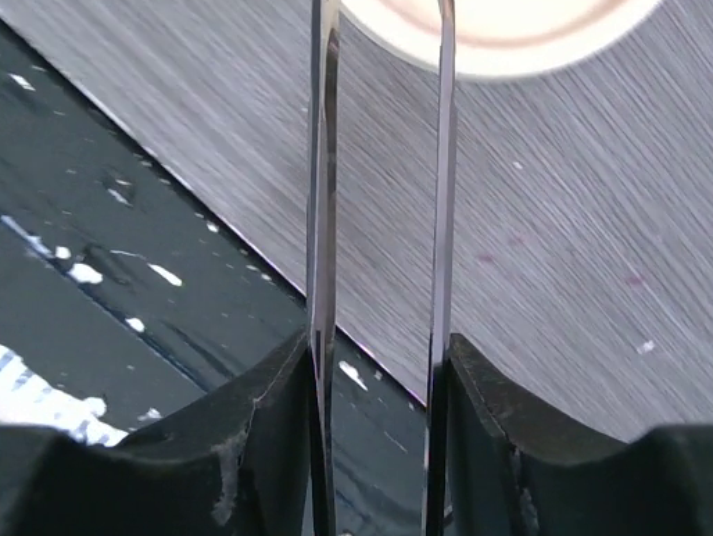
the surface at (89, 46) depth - 218 millimeters
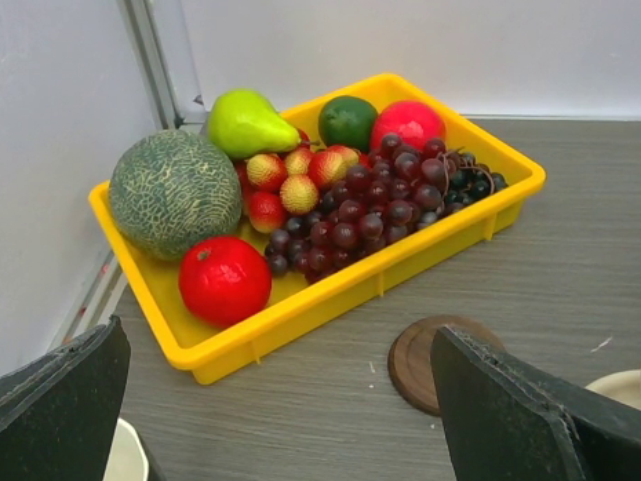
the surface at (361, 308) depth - 478 millimeters
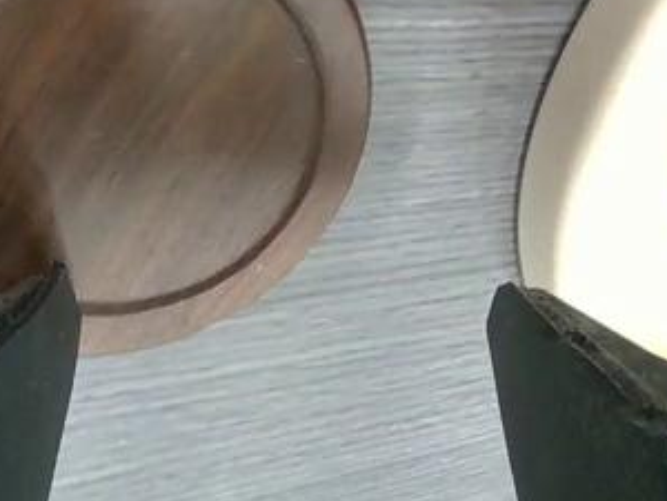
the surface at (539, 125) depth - 185 millimeters
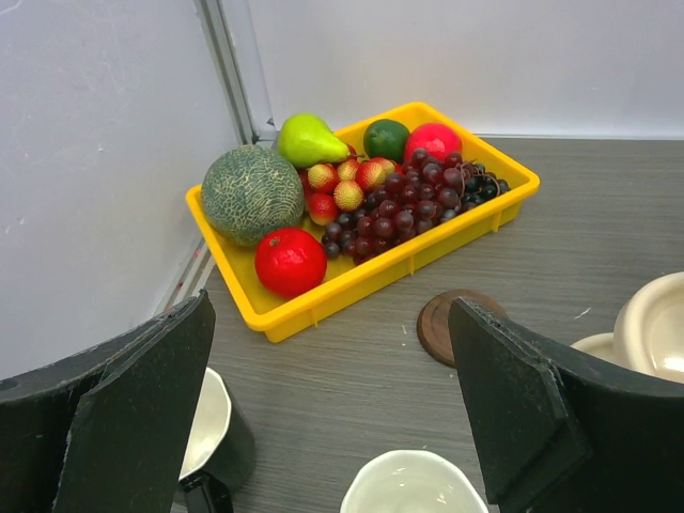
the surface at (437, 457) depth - 248 millimeters
